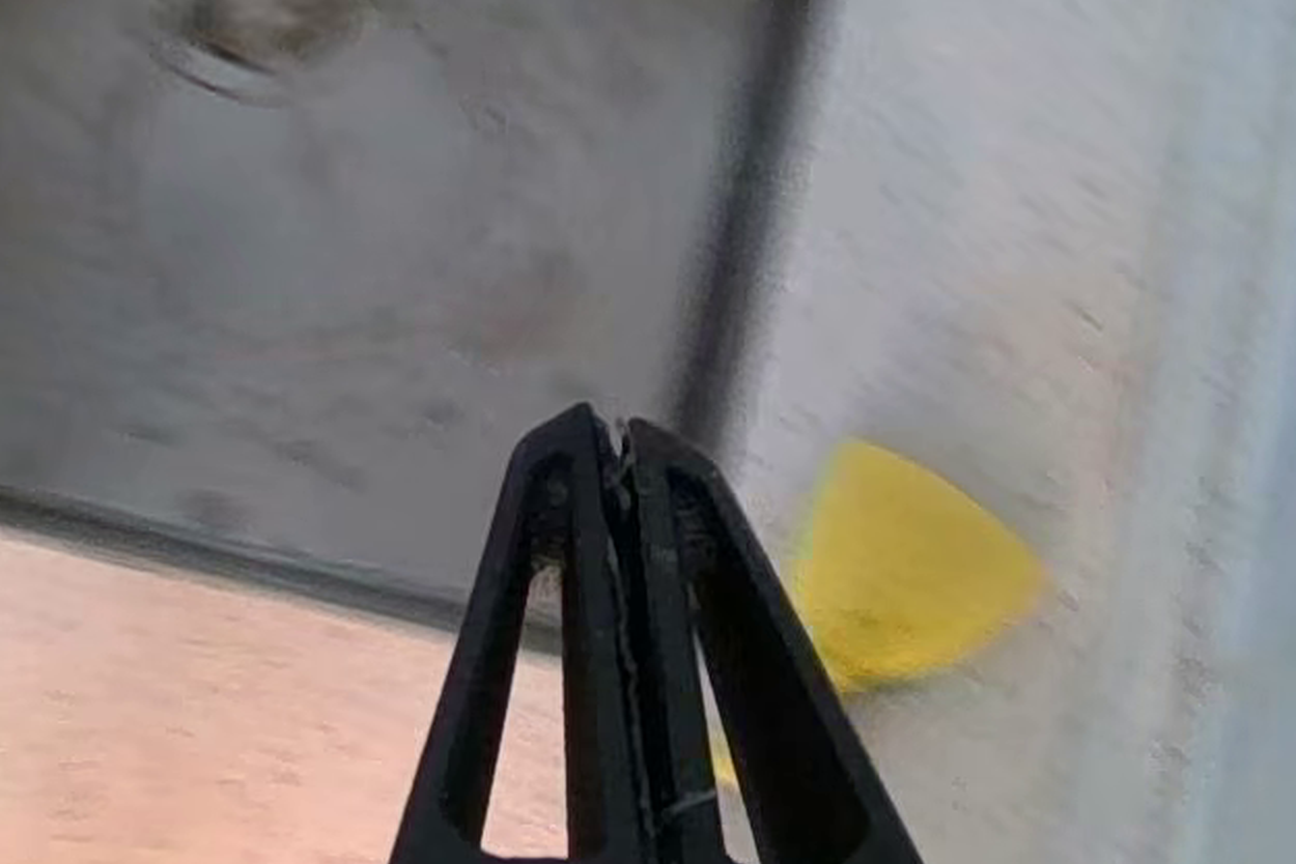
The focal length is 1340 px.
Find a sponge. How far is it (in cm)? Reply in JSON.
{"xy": [907, 562], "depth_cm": 34.5}
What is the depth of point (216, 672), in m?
0.376
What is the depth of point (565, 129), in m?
0.626
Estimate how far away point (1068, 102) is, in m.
0.371
